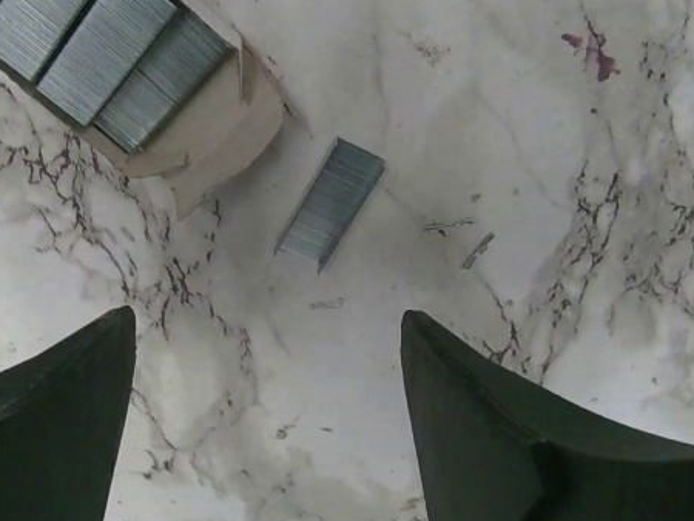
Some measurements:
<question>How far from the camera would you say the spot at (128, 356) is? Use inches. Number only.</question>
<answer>5.5</answer>
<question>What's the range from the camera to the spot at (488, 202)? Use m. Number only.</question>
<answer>0.150</answer>
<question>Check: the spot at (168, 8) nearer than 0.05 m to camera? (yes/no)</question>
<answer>No.</answer>
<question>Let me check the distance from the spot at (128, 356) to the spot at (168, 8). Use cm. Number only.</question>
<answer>7.8</answer>
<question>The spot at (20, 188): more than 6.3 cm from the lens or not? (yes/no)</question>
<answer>Yes.</answer>
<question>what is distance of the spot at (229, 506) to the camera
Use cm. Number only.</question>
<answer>21.5</answer>
